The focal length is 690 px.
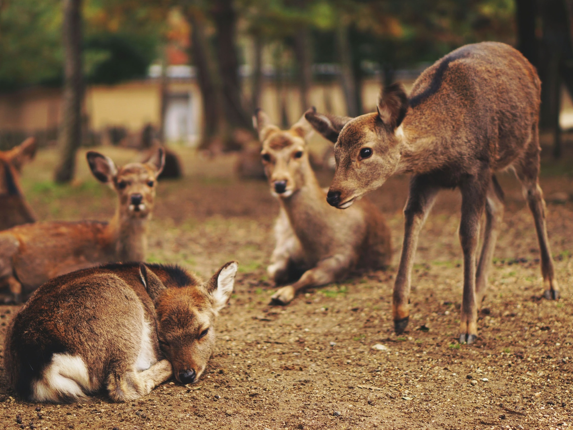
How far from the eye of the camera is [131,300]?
4.11m

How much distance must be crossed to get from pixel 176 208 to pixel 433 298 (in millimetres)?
6294

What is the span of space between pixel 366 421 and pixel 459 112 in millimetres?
2184

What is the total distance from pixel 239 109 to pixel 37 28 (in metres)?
7.85

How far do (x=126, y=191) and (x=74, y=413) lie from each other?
2639 millimetres

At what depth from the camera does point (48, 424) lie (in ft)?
11.6

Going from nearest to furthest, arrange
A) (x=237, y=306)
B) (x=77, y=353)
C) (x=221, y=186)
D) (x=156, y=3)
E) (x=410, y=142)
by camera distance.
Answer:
(x=77, y=353) < (x=410, y=142) < (x=237, y=306) < (x=221, y=186) < (x=156, y=3)

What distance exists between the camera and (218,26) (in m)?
20.4

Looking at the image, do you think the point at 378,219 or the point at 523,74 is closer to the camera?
the point at 523,74

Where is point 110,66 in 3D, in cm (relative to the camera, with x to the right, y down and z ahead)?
(-845, -714, 3289)

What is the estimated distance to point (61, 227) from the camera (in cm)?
624

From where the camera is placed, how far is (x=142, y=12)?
2037 cm

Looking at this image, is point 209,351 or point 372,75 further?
point 372,75

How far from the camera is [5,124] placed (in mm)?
36581

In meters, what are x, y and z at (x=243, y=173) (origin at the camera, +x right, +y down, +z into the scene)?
(-0.90, -0.86, 14.40)

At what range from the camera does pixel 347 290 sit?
6.16 m

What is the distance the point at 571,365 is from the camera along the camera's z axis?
14.3 ft

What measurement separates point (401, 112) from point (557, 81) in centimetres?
914

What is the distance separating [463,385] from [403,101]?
68.7 inches

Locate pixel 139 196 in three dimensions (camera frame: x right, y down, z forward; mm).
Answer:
(-1239, -152, 5800)

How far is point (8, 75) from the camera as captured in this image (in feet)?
82.4

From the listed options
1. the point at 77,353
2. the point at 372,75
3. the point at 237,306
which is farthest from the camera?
the point at 372,75
